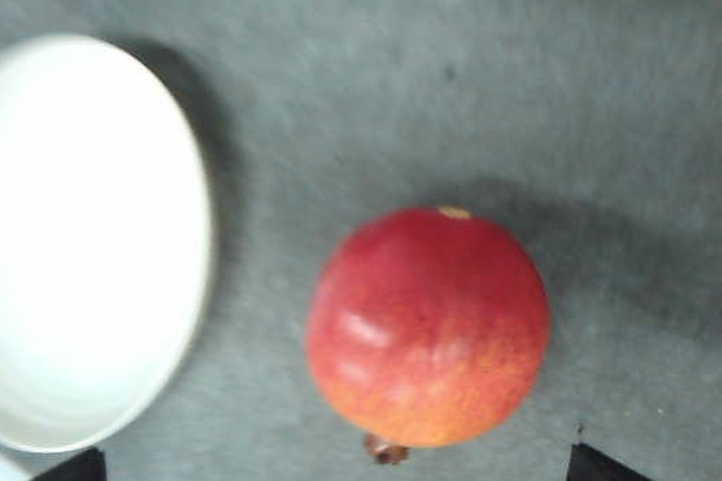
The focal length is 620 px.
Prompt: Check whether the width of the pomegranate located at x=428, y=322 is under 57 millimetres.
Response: nope

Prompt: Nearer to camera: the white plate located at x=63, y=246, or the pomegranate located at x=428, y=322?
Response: the pomegranate

